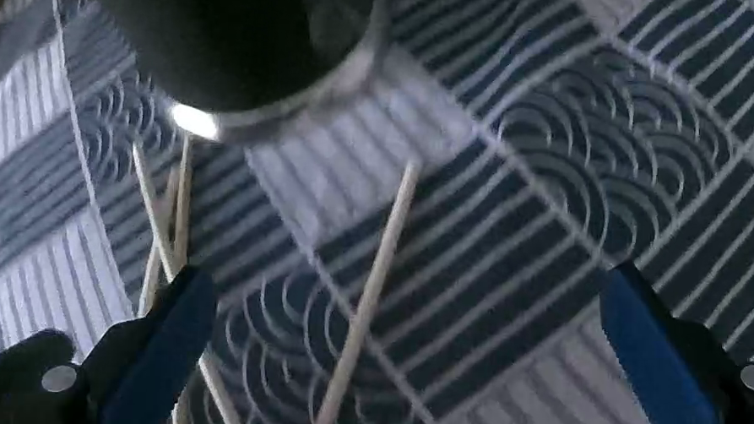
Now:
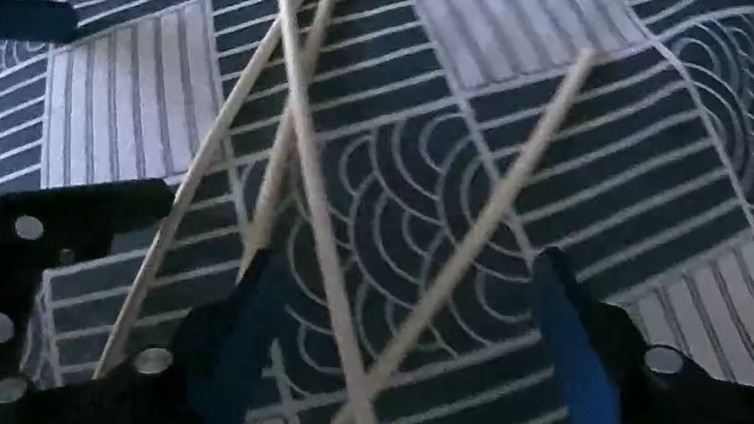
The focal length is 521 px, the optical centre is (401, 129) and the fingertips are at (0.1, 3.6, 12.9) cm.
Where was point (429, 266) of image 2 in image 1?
[313, 402]
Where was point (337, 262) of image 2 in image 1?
[237, 416]
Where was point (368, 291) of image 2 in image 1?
out of view
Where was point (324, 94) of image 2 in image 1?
[199, 276]
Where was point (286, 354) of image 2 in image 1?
out of view
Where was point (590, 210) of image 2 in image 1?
[443, 317]
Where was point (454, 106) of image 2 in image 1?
[304, 259]
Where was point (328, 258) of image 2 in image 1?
[228, 414]
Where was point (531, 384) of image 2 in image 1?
out of view
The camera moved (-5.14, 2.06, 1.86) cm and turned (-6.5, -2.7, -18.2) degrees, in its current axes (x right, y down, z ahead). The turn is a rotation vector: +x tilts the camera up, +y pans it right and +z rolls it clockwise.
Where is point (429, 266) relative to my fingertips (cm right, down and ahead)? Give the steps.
Same point in image 1: (313, 402)
Lens distortion: too large to triangulate
Estimated depth ≈ 13.8 cm
Right of the camera = (x - centre x) × depth / focal length = (429 - 401) × 13.8 / 521 = 0.7 cm
Down from the camera = (y - centre y) × depth / focal length = (266 - 129) × 13.8 / 521 = 3.6 cm
Offset = (right, down, depth) - fingertips = (0.7, 3.6, 13.8) - (0.1, 3.6, 12.9) = (0.6, 0.0, 0.9) cm
If I closed now, would that point be between the fingertips? maybe
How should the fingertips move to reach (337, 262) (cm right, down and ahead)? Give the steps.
Same point in image 1: (237, 416)
Lens distortion: too large to triangulate
Estimated depth ≈ 13.3 cm
Right of the camera = (x - centre x) × depth / focal length = (337 - 401) × 13.3 / 521 = -1.6 cm
Down from the camera = (y - centre y) × depth / focal length = (262 - 129) × 13.3 / 521 = 3.4 cm
Offset = (right, down, depth) - fingertips = (-1.6, 3.4, 13.3) - (0.1, 3.6, 12.9) = (-1.7, -0.2, 0.4) cm
If I closed now, would that point be between the fingertips? yes
